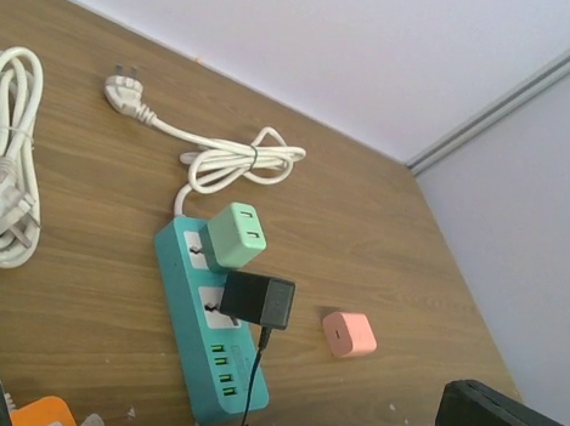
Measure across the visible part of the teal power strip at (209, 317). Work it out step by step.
True span ≈ 15.8 cm
Edge pixels: (187, 217), (232, 418)
Apparent span = √((232 - 187)² + (418 - 217)²) = 206 px
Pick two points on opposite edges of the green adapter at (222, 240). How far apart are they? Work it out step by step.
True span ≈ 5.0 cm
Edge pixels: (202, 249), (260, 226)
Apparent span = √((260 - 202)² + (249 - 226)²) = 62 px
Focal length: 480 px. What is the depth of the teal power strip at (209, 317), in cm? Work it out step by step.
Distance = focal length · true span / apparent span = 480 · 15.8 / 206 = 36.8 cm
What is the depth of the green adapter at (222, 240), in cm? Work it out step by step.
Distance = focal length · true span / apparent span = 480 · 5.0 / 62 = 38.7 cm
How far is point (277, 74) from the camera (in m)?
0.68
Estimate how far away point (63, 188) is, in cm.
36.8
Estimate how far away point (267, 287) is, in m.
0.32
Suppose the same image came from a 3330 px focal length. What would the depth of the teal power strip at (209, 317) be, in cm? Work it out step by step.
Distance = focal length · true span / apparent span = 3330 · 15.8 / 206 = 255.4 cm
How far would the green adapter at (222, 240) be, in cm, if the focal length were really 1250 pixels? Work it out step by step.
Distance = focal length · true span / apparent span = 1250 · 5.0 / 62 = 100.8 cm
